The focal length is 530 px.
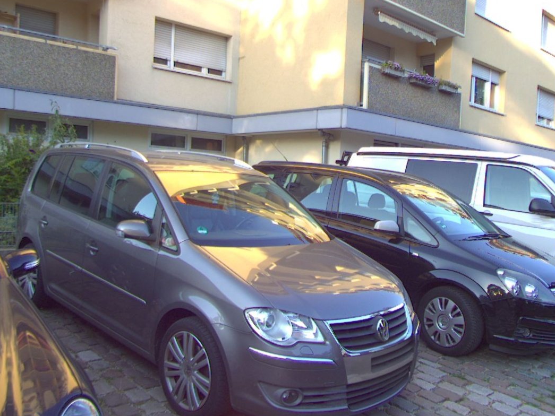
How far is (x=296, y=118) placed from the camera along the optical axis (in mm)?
12461

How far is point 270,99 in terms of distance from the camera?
1413 cm

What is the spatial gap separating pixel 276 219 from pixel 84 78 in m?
9.17

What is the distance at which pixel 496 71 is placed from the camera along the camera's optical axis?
58.8 feet

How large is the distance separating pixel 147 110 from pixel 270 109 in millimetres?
3313

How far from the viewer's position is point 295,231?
14.0 feet

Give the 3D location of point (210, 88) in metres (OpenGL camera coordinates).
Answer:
(-1.88, 3.18, -14.45)

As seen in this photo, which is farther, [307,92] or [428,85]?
[428,85]

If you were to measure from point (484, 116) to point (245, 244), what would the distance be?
15.5 metres

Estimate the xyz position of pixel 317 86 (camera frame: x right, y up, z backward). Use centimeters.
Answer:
(97, 285, -1286)

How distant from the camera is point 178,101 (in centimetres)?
1385

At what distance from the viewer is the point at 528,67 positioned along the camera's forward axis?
19.1 meters

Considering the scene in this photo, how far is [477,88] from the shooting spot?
17110 mm

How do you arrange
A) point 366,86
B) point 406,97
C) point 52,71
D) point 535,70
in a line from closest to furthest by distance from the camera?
1. point 52,71
2. point 366,86
3. point 406,97
4. point 535,70

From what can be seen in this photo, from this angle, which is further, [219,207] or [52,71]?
[52,71]

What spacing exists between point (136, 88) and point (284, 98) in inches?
148

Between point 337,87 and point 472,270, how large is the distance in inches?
328

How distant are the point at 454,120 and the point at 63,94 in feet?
34.1

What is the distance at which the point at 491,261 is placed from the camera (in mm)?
4765

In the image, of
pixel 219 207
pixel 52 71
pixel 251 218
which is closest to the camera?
pixel 251 218

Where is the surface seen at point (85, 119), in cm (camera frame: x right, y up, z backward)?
(-462, 205, -1244)

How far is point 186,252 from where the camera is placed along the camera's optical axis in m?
3.42

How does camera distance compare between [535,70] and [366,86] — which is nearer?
[366,86]
